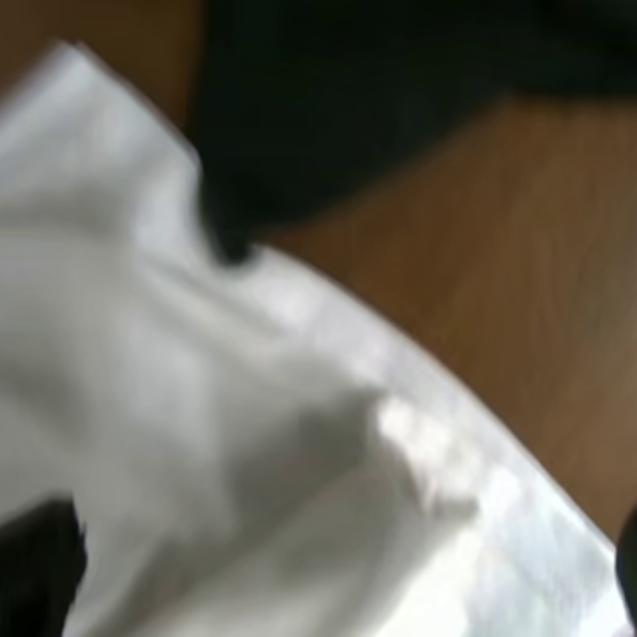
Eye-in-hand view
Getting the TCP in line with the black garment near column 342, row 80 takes zero centimetres left and six centimetres up.
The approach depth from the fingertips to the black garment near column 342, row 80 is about thirteen centimetres.
